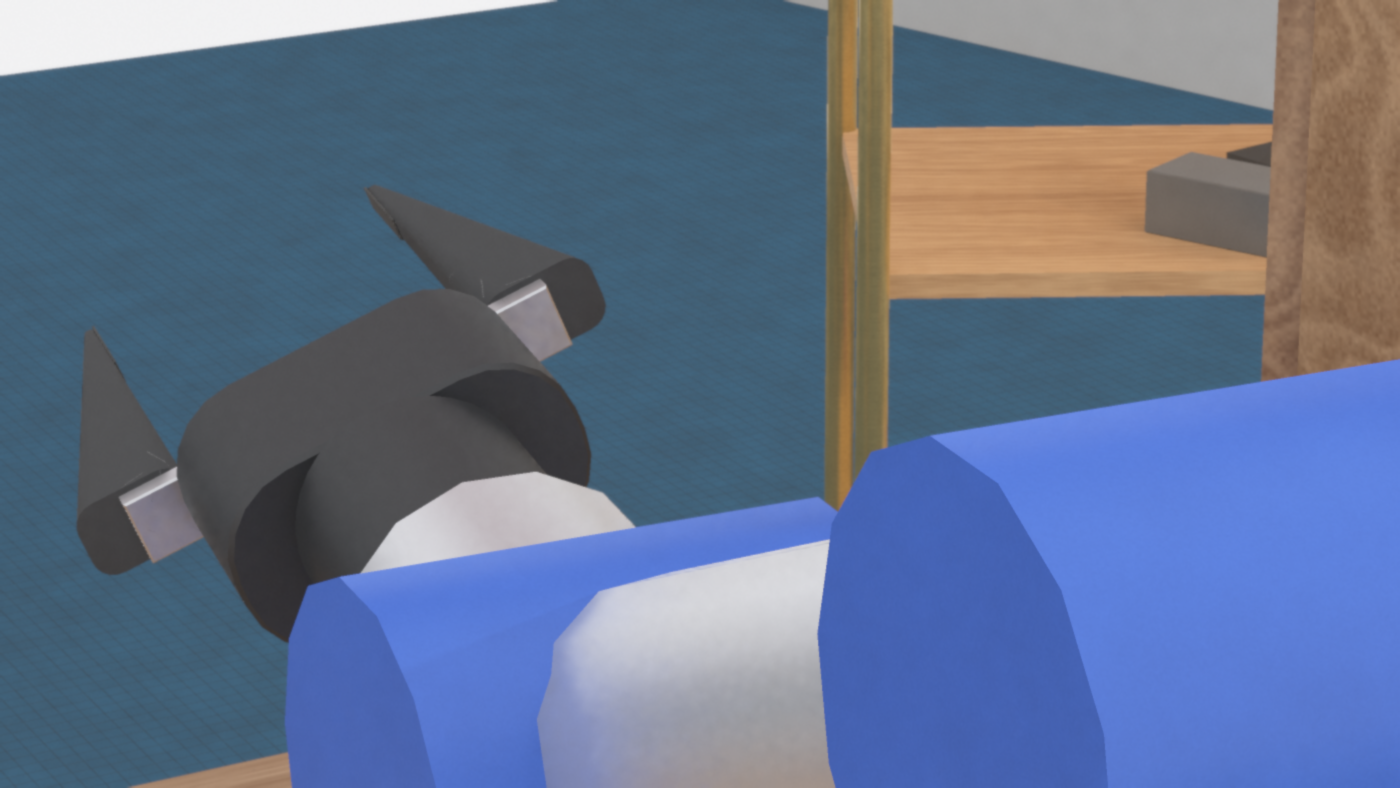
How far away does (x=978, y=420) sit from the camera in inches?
159.59

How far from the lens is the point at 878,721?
63.2 centimetres

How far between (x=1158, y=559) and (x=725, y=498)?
128.99 inches

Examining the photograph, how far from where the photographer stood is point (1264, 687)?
0.575 metres

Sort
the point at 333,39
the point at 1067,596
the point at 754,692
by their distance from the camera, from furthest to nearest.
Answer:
the point at 333,39, the point at 754,692, the point at 1067,596

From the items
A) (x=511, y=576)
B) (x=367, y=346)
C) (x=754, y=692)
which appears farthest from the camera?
(x=367, y=346)

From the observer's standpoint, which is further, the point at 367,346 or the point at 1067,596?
the point at 367,346

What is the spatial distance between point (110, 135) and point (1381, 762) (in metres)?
4.537

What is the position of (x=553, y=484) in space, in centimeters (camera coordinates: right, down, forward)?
(-3.1, 1.9, 85.9)

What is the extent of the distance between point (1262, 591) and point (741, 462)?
3.364 meters

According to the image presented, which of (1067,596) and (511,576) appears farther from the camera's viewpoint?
(511,576)

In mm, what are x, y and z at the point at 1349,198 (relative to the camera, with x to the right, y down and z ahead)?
(144, -43, 906)

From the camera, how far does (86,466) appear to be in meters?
0.997

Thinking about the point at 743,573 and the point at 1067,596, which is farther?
the point at 743,573

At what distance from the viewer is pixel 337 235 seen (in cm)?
463.9

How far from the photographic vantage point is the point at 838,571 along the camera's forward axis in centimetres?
63.8

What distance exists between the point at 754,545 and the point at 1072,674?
0.767 ft

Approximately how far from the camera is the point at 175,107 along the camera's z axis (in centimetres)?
515.0

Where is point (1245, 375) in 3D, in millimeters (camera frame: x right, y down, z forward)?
(556, -19, 4178)

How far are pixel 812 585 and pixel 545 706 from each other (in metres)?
0.086

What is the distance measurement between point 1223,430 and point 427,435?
1.077 feet

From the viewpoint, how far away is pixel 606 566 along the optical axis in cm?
79.0

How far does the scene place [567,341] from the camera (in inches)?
39.19
